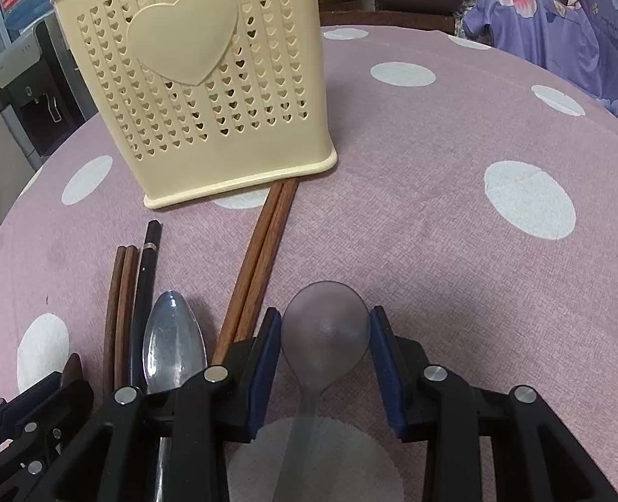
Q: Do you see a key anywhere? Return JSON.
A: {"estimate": false}
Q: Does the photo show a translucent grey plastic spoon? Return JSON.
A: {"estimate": true}
